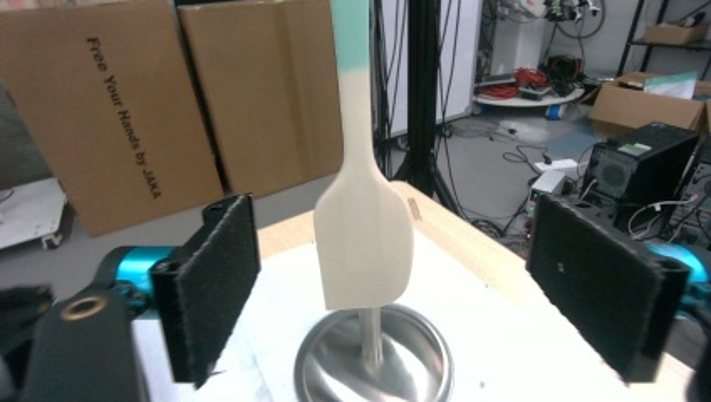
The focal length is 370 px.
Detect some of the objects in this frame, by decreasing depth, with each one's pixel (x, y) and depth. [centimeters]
1. red cable: [508, 91], 266.0 cm
2. red cable: [524, 76], 258.7 cm
3. white wheeled cart: [555, 106], 256.3 cm
4. brown cardboard box: [656, 34], 229.9 cm
5. brown cardboard box: [621, 106], 211.0 cm
6. brown cardboard box: [265, 71], 164.3 cm
7. brown cardboard box: [104, 92], 144.0 cm
8. black computer tower: [690, 223], 133.2 cm
9. black computer tower: [624, 175], 128.9 cm
10. metal bowl: [416, 359], 33.1 cm

